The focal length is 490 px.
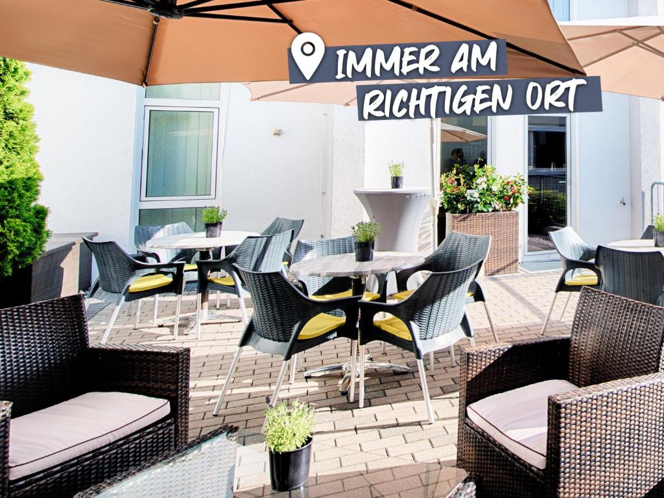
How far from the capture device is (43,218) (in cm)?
371

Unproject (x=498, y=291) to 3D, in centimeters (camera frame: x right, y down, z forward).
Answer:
(217, 56, 645)

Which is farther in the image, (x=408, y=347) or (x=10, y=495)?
(x=408, y=347)

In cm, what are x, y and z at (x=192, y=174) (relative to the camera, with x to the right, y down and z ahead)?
(-207, -111, 730)

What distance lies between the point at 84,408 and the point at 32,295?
2600 millimetres

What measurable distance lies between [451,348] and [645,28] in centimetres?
281

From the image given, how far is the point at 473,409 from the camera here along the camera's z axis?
6.61ft

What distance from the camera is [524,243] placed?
8.59 m

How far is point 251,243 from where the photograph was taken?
435 centimetres

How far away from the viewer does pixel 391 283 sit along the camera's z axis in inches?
266

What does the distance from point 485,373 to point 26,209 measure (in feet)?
10.7

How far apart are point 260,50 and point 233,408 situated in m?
2.36

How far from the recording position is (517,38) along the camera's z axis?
2.86m

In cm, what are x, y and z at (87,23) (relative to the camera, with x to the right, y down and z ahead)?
(-145, -134, 292)

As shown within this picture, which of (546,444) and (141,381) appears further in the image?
(141,381)

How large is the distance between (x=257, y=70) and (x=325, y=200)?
4216 mm

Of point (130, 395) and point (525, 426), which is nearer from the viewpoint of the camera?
point (525, 426)

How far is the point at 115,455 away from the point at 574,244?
14.8 ft

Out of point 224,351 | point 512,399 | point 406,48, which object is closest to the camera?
point 512,399

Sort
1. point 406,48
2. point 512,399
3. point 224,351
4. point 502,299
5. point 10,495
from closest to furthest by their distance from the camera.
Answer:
point 10,495, point 512,399, point 406,48, point 224,351, point 502,299

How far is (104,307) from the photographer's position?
19.4 feet

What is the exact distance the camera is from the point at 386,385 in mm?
3434

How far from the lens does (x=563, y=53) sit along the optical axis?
285cm
